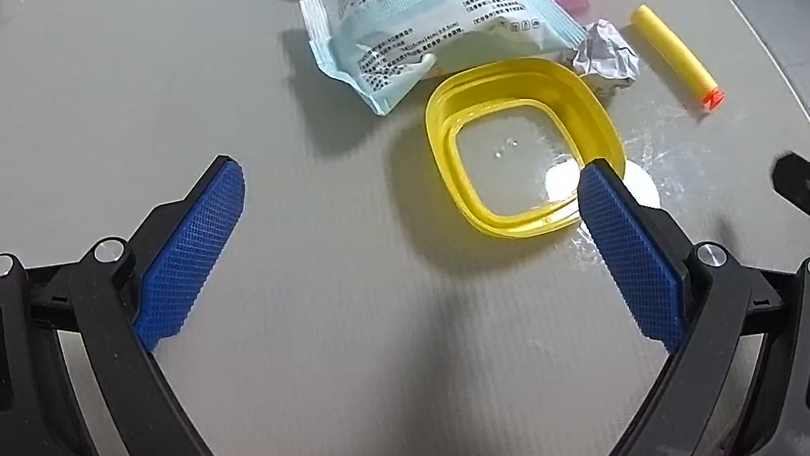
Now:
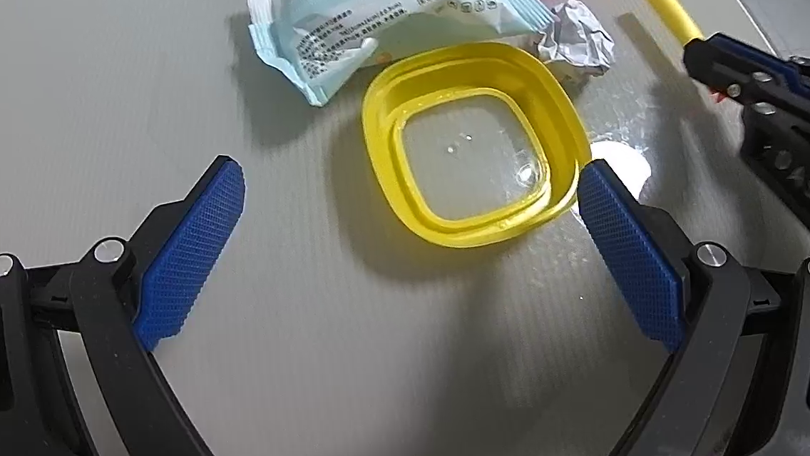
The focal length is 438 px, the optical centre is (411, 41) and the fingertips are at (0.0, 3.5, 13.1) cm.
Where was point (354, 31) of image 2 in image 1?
[415, 47]
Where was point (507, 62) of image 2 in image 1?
[546, 76]
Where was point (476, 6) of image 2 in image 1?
[523, 25]
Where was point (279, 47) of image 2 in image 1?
[339, 61]
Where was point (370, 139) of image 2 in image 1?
[433, 144]
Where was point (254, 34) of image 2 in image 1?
[314, 49]
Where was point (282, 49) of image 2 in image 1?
[342, 63]
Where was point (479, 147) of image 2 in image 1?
[524, 151]
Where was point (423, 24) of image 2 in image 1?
[477, 42]
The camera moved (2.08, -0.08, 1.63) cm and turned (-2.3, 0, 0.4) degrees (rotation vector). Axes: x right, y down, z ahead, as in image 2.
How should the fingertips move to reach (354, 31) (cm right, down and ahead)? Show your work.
Same point in image 1: (415, 47)
Lens distortion: small
With the camera's turn undone = (415, 47) rotated by (2.3, 0, -0.4) degrees = (415, 29)
Parallax in x = 415 - 354 = 61 px
Pixels from centre = 415 - 411 = 4 px
Depth = (focal length × move right - pixels from centre × move ahead) / parallax = (438 × 2.08 - 4 × 1.63) / 61 = (911.04 - 6.52) / 61 = 904.52 / 61 = 14.8 cm
Right of the camera = (x - centre x) × depth / focal length = (354 - 411) × 14.8 / 438 = -1.9 cm
Down from the camera = (y - centre y) × depth / focal length = (31 - 41) × 14.8 / 438 = -0.3 cm
From the fingertips = (right, down, depth) - fingertips = (-1.9, -0.3, 14.8) - (0.0, 3.5, 13.1) = (-1.9, -3.8, 1.7) cm
Is that point where the fingertips would close? no
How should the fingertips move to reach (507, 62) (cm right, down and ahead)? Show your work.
Same point in image 1: (546, 76)
Lens distortion: too large to triangulate
Depth by eye ≈ 16.2 cm
Right of the camera = (x - centre x) × depth / focal length = (507 - 411) × 16.2 / 438 = 3.6 cm
Down from the camera = (y - centre y) × depth / focal length = (62 - 41) × 16.2 / 438 = 0.8 cm
From the fingertips = (right, down, depth) - fingertips = (3.6, 0.8, 16.2) - (0.0, 3.5, 13.1) = (3.6, -2.7, 3.1) cm
Is that point where the fingertips would close? no
